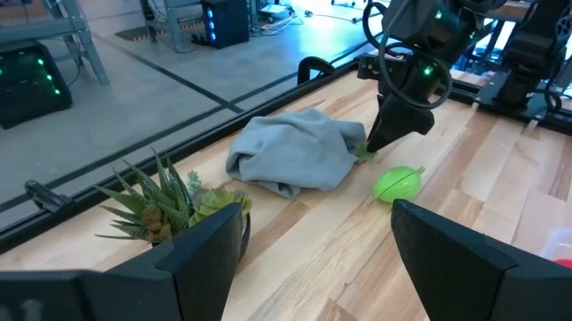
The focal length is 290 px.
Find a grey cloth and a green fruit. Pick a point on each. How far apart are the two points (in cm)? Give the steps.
Grey cloth: pixel (292, 150), depth ≈ 42.2 cm
Green fruit: pixel (398, 185), depth ≈ 38.8 cm
Offset across the image ≈ 15.0 cm
Depth offset = 42.2 − 38.8 = 3.4 cm
Total distance = √(offset across the image² + depth offset²) = √(15.0² + 3.4²) = 15.4 cm
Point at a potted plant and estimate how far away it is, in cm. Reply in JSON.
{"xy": [172, 205], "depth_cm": 27.9}
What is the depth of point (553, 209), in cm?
40.7
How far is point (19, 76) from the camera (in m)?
2.08
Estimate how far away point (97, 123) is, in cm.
217.5
